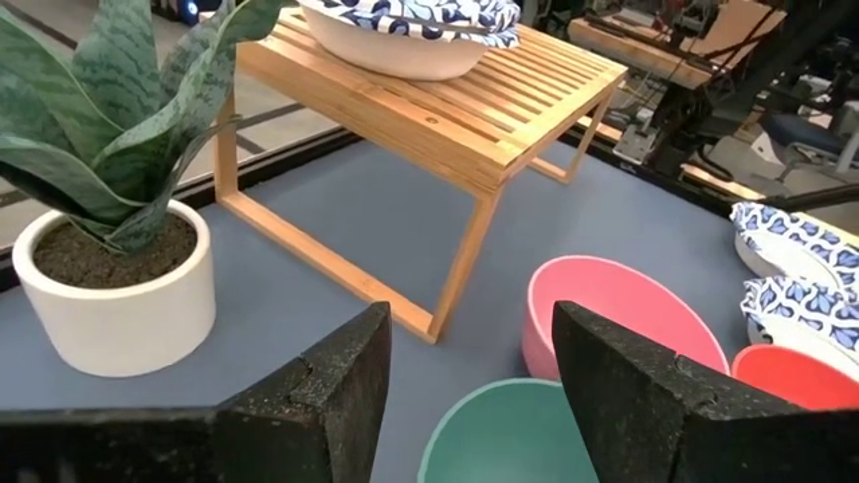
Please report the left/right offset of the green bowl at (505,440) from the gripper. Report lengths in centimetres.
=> 3.3 right
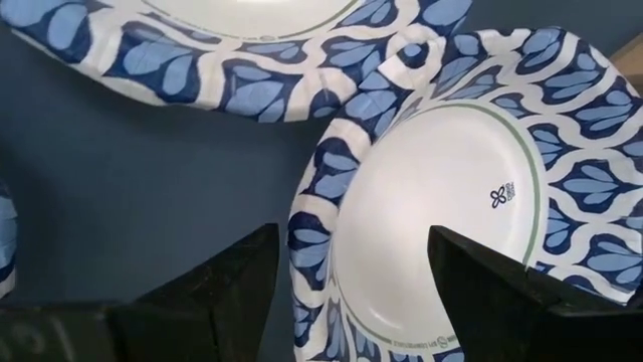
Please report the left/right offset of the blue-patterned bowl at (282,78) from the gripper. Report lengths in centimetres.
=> 2.3 left
